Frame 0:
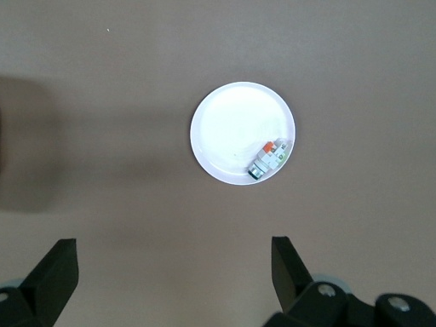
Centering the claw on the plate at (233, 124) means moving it eight centimetres to the right and one centimetre up.
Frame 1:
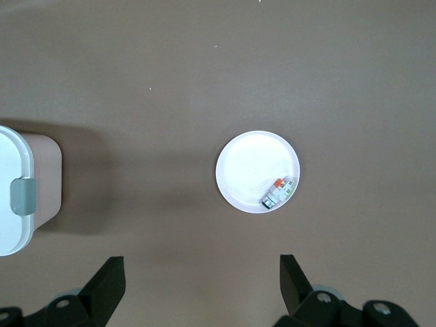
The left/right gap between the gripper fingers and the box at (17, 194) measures thirty-four centimetres to the left.
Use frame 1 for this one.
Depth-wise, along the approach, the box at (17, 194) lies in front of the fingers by twenty-nine centimetres.
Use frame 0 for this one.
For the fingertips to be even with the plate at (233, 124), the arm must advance forty-three centimetres.
